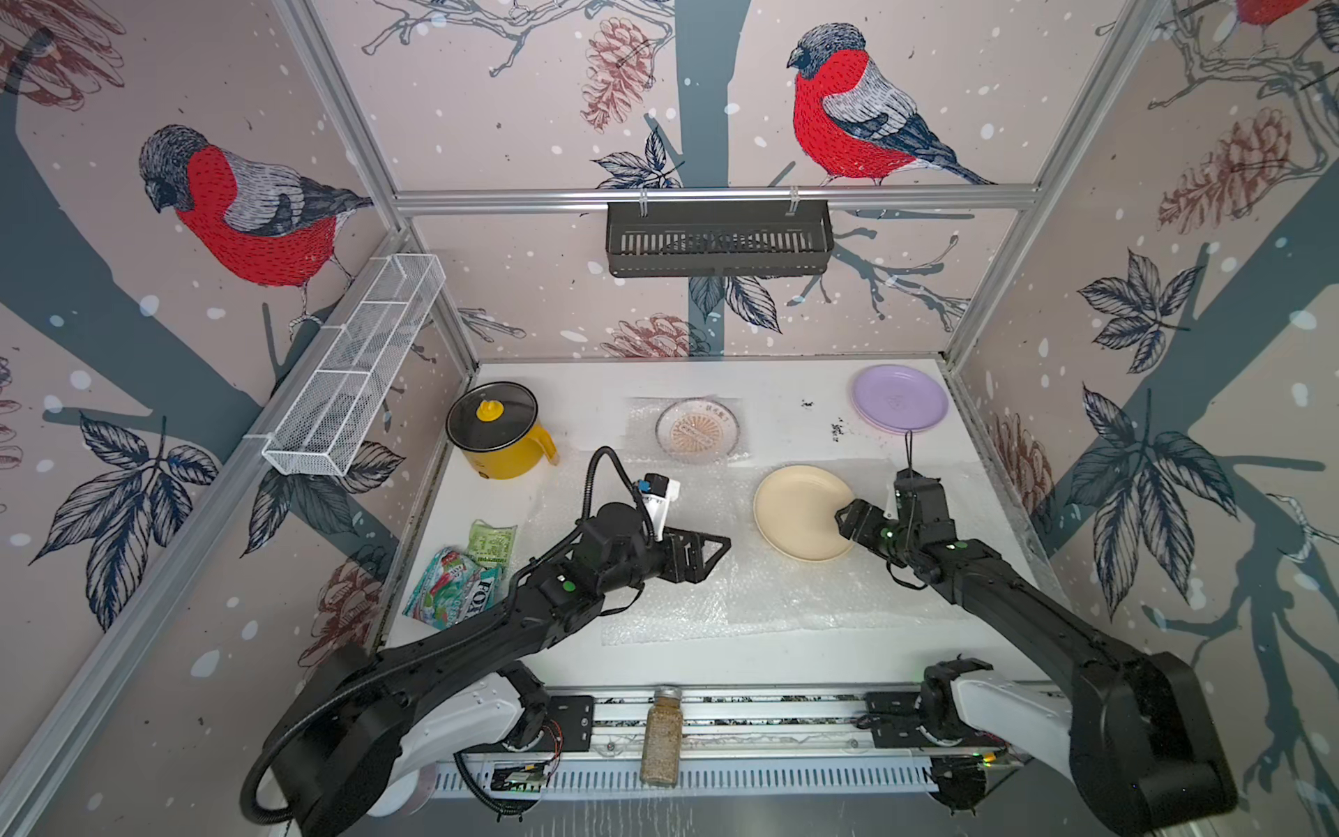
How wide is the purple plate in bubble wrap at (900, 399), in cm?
20.8
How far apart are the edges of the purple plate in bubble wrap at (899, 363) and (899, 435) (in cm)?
21.5
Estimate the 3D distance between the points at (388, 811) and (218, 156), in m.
0.843
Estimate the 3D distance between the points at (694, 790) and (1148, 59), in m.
1.234
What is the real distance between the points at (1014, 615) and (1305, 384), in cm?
38.4
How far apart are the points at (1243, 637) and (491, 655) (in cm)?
86.0
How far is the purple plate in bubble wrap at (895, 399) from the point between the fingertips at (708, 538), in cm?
60.5
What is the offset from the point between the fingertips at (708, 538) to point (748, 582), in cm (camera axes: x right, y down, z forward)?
7.3, 10.0, 9.2
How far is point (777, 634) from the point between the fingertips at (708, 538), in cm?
21.0
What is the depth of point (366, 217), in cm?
91.0
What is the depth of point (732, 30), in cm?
78.2
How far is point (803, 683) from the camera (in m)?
0.796
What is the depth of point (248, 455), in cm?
62.0
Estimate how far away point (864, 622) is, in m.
0.837
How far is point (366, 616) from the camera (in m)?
0.885
